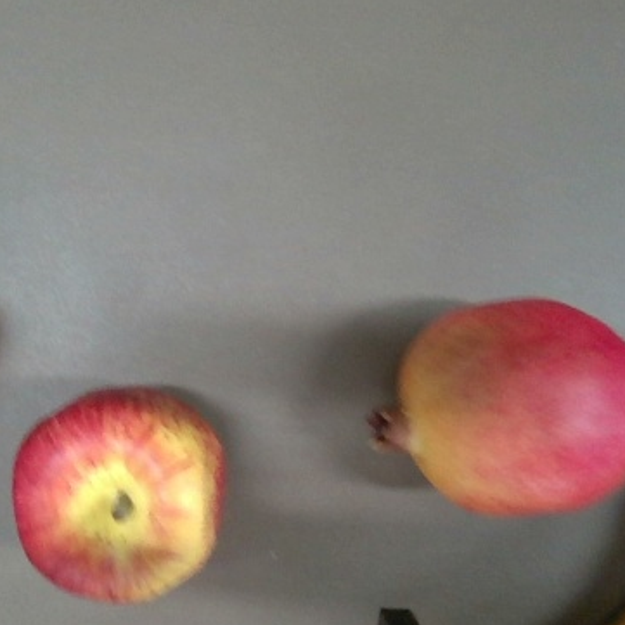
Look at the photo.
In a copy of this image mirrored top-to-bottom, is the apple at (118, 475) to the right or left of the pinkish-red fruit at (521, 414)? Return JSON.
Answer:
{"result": "left"}
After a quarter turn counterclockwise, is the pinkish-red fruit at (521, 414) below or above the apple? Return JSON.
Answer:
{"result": "above"}
